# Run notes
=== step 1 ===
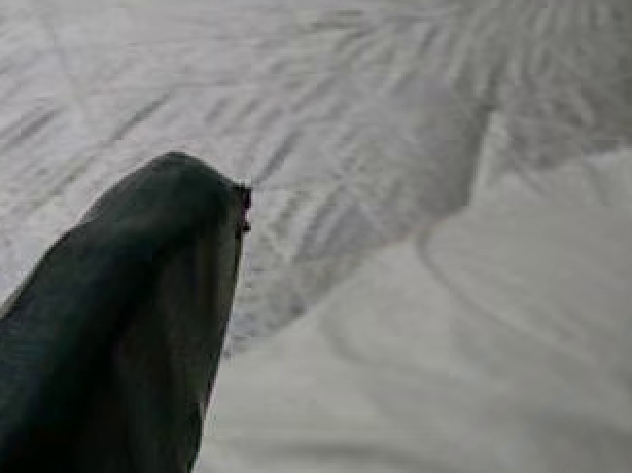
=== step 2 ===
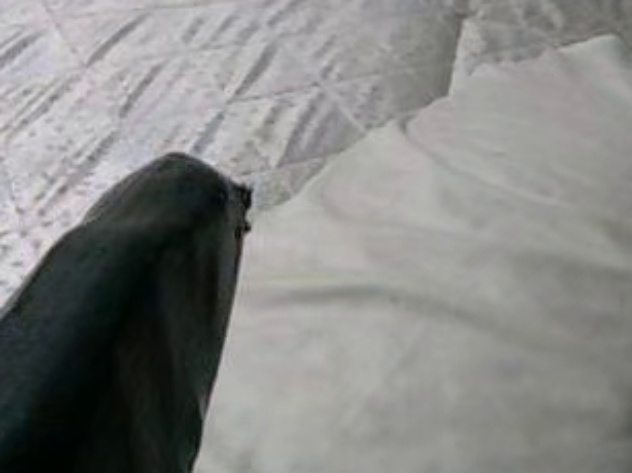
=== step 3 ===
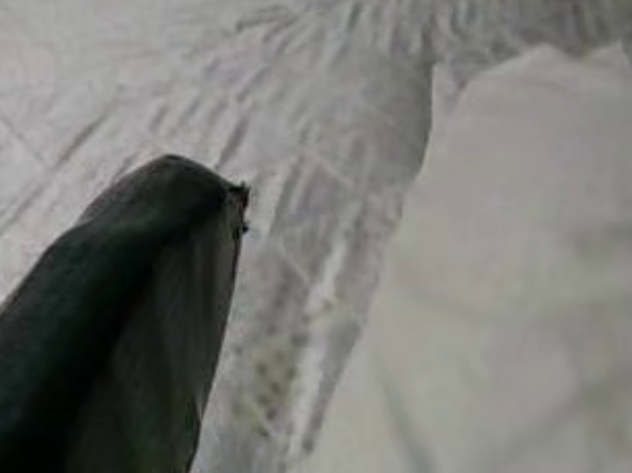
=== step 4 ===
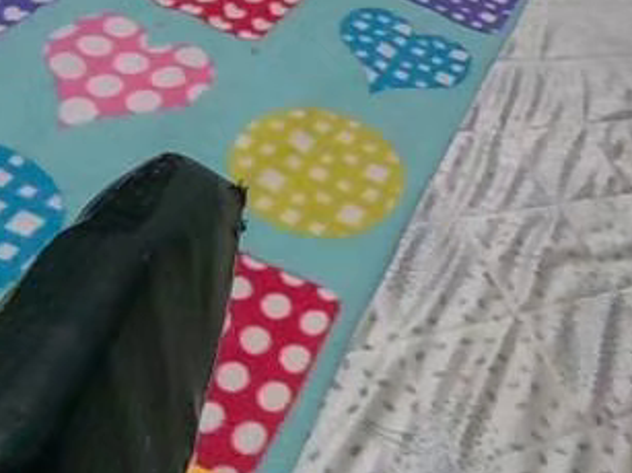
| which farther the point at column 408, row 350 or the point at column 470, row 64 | the point at column 470, row 64 |
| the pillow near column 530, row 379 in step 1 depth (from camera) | 39.7 centimeters |
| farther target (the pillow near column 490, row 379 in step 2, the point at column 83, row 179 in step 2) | the point at column 83, row 179 in step 2 |
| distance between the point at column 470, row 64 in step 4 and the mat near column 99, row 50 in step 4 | 31.7 centimeters |
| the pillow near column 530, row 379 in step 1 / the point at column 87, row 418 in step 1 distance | 35.6 centimeters |
